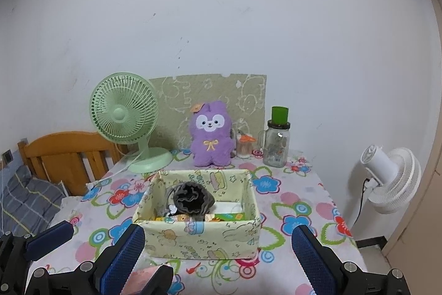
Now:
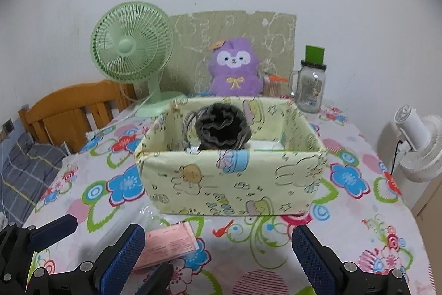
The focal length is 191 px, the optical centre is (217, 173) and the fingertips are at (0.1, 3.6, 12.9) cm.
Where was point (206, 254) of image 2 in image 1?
[181, 284]
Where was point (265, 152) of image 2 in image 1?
[215, 222]
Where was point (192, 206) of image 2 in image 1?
[172, 253]
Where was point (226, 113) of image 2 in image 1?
[194, 190]
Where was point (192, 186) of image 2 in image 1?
[171, 241]
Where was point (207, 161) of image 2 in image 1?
[178, 228]
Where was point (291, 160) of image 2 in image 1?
[232, 226]
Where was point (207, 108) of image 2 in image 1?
[181, 185]
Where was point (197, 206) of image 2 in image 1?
[175, 253]
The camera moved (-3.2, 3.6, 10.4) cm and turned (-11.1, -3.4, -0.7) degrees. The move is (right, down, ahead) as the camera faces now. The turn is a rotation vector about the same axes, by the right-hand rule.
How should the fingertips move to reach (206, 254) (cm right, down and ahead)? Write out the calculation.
In image 1: (181, 284)
Lens distortion: too large to triangulate
Estimated depth ≈ 19.8 cm
Right of the camera ≈ -1.2 cm
Down from the camera ≈ 8.9 cm
Offset = (right, down, depth) - fingertips = (-1.2, 8.9, 19.8) - (0.1, 3.6, 12.9) = (-1.3, 5.3, 6.9) cm
Between the fingers? no
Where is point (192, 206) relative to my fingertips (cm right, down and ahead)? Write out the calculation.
In image 1: (172, 253)
Lens distortion: small
Without the rotation = (172, 253) rotated by (11.1, 3.4, 0.7) degrees = (185, 211)
Parallax in x = 185 - 192 = -7 px, too small to triangulate
Estimated depth ≈ 22.0 cm
Right of the camera ≈ -3.0 cm
Down from the camera ≈ 3.9 cm
Offset = (right, down, depth) - fingertips = (-3.0, 3.9, 22.0) - (0.1, 3.6, 12.9) = (-3.1, 0.3, 9.1) cm
Between the fingers? no
